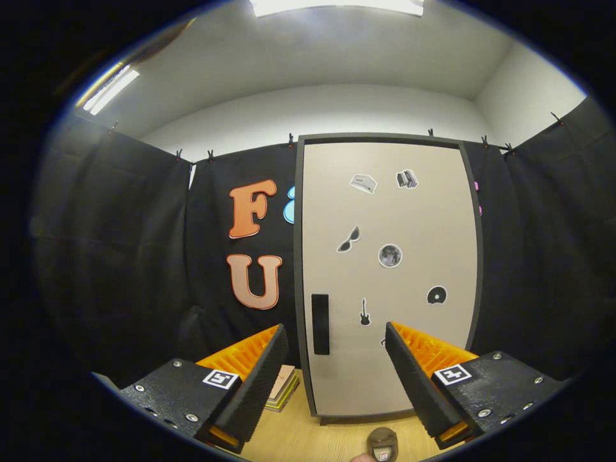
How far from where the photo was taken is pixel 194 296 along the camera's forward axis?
3.144 ft

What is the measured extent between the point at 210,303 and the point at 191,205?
645 mm

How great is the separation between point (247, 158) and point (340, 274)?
1028mm

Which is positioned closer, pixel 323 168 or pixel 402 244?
pixel 402 244

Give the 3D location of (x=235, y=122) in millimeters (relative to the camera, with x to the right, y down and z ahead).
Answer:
(-654, -1064, 1504)

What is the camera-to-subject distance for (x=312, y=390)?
33.3 cm

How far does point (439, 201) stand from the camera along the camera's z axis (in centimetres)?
34.3

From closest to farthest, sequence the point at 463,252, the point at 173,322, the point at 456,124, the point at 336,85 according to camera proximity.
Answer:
1. the point at 463,252
2. the point at 173,322
3. the point at 456,124
4. the point at 336,85

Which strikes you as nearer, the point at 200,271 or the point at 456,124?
the point at 200,271

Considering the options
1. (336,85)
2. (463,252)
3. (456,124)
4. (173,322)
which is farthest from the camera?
(336,85)

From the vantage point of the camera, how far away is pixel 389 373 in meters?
0.307

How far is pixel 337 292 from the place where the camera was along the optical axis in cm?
35.8

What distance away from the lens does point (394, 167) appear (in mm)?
373

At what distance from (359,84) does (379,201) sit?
1.851 meters

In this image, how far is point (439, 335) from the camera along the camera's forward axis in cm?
29.7

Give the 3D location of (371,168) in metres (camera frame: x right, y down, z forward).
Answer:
(0.121, -0.143, 0.383)

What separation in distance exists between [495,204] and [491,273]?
40.5 centimetres

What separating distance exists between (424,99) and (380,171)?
173.2cm

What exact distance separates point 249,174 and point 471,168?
119.2 cm

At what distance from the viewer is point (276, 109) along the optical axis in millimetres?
1467

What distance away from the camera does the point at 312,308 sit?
35.6cm

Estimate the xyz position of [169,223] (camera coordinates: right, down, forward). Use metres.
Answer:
(-0.752, -0.054, 0.961)

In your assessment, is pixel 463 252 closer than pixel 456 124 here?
Yes
